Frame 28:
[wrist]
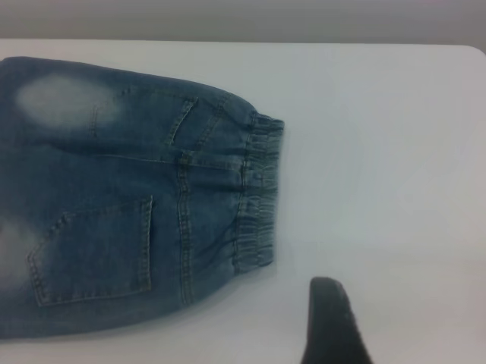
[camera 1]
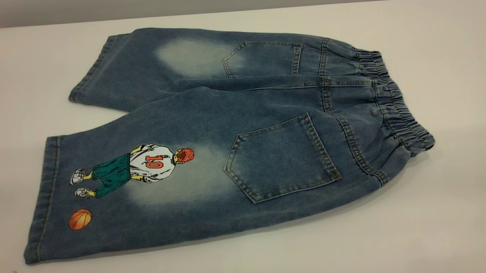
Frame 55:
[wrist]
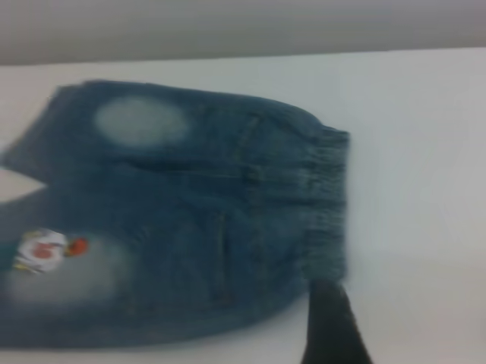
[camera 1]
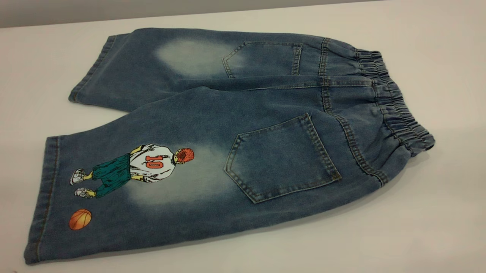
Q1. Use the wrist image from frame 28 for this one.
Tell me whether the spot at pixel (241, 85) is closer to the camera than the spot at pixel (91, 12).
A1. Yes.

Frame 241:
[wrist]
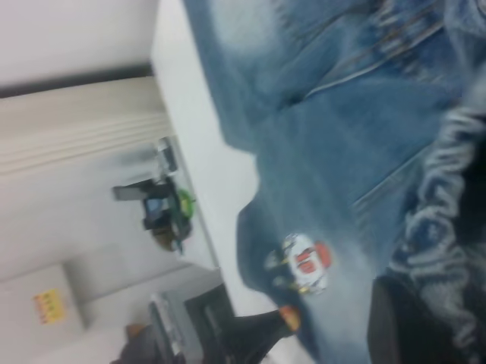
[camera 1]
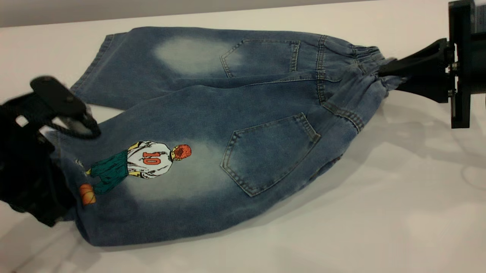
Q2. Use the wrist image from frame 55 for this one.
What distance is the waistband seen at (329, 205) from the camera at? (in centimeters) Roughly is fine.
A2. 54

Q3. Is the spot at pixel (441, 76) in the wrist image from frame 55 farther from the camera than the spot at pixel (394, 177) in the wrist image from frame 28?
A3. Yes.

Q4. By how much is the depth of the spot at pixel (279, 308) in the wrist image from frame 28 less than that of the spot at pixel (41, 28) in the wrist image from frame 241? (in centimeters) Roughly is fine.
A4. 34

